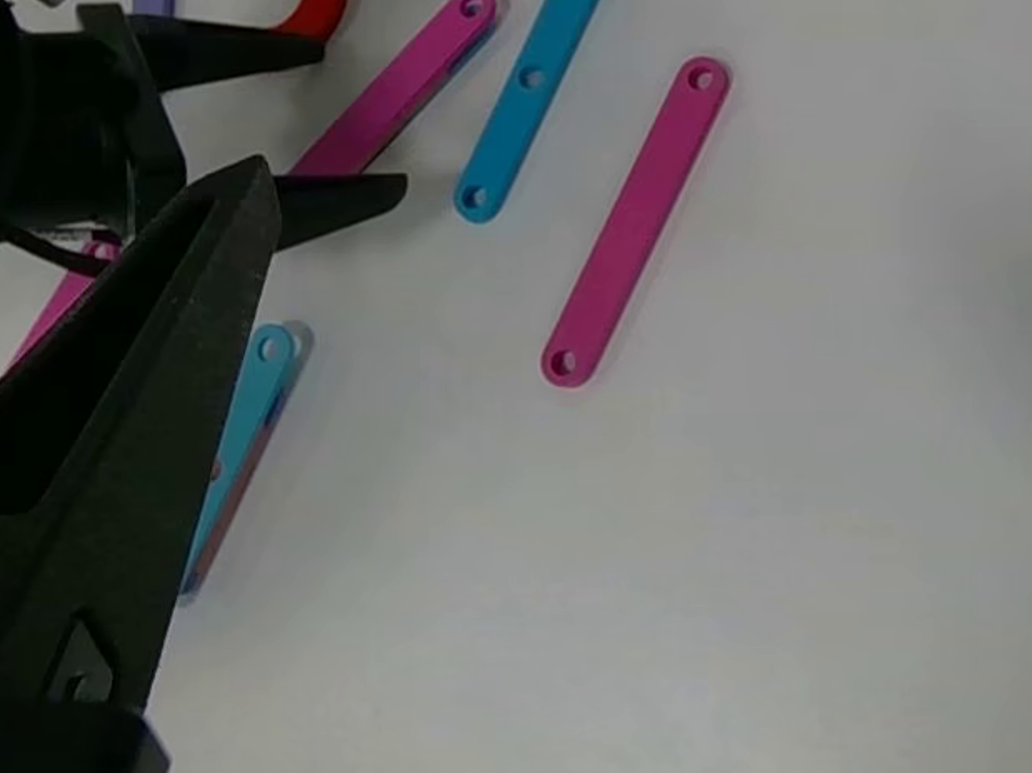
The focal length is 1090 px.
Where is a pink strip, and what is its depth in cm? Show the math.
Pixel: (694, 99)
Opposite edges: (557, 386), (714, 58)
Apparent span = sqrt((714 - 557)**2 + (386 - 58)**2) = 364 px
Physical span ~ 13.1 cm
Distance from the camera = focal length * physical span / apparent span = 1090 * 13.1 / 364 = 39.2 cm
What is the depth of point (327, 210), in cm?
39.8
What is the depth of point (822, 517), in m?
0.347
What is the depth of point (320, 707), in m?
0.388
